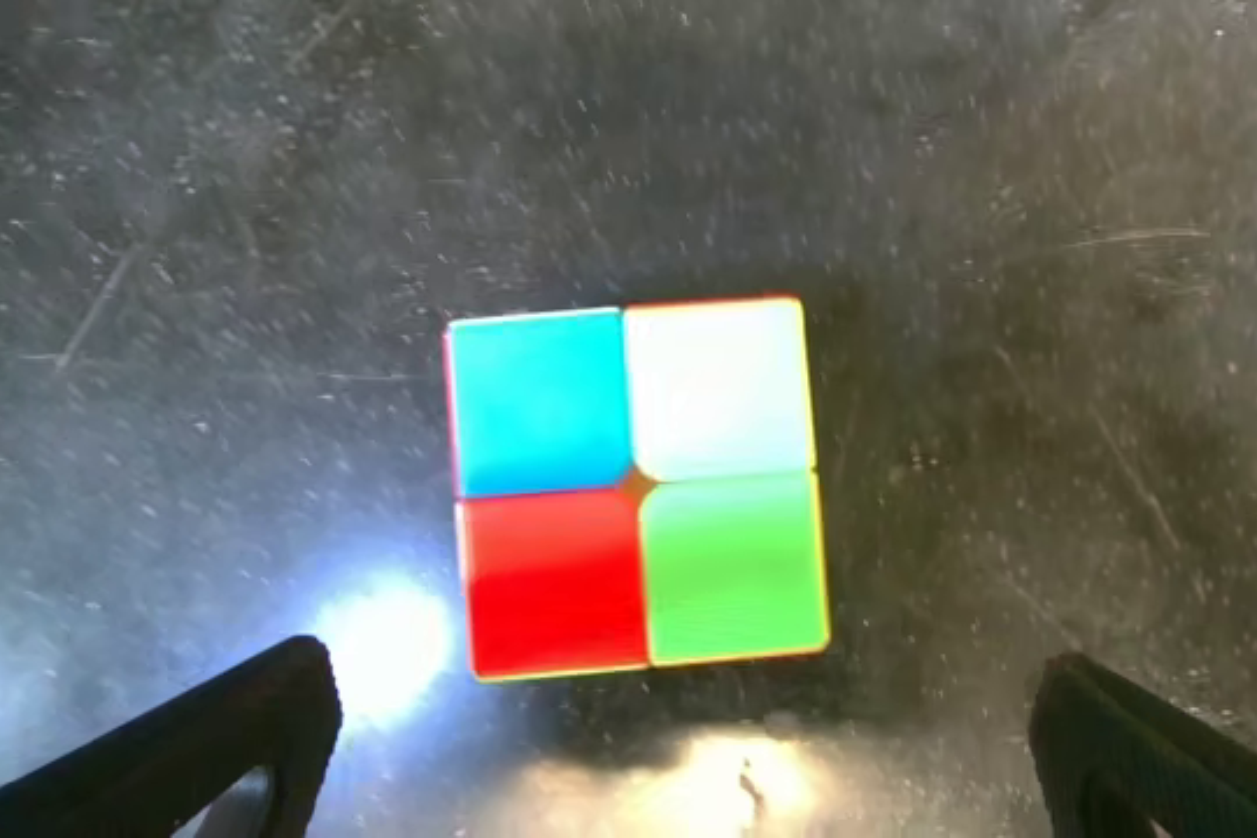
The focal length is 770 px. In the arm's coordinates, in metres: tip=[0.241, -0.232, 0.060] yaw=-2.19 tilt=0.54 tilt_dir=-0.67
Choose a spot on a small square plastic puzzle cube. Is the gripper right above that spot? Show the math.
Small square plastic puzzle cube: pixel (638, 485)
Where the gripper would land: (686, 649)
Gap right in the picture ≈ -0.007 m
Gap up in the picture ≈ 0.022 m
Picture right, in the arm's axes = (cos(yaw), sin(yaw)) = (cos(-2.19), sin(-2.19)) = (-0.580, -0.814)
Picture up, in the arm's axes = (-sin(yaw), cos(yaw)) = (0.814, -0.580)
Move = gap right * picture right + gap up * picture up = -0.007 * (-0.580, -0.814) + 0.022 * (0.814, -0.580) = (0.022, -0.007) m
Goal = tip + move = (0.241, -0.232) + (0.022, -0.007) = (0.263, -0.239) m
Length of the move = sqrt(0.022^2 + (-0.007)^2) = 0.023 m
Lined up (within 0.02 m)? 0.023 >= 0.02, so no
